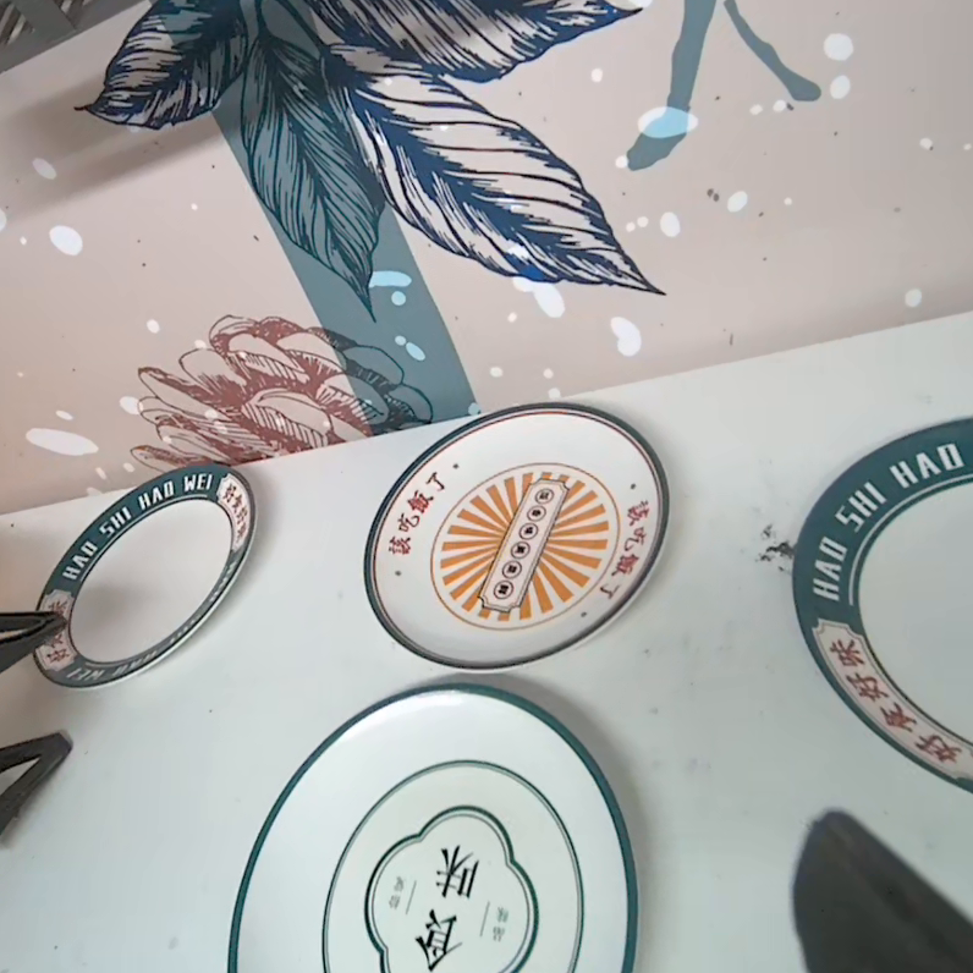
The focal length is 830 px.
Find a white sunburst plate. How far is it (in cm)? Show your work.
Position in the image: (522, 520)
Endpoints: (383, 625), (648, 448)
Span in pixels = √((648 - 383)² + (625 - 448)²) = 319 px
Real span ≈ 17.8 cm
Depth = focal length × real span / span in pixels = 830 × 17.8 / 319 = 46.3 cm
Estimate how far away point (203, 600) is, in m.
0.554
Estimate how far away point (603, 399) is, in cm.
53.8
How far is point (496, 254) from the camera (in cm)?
52.7
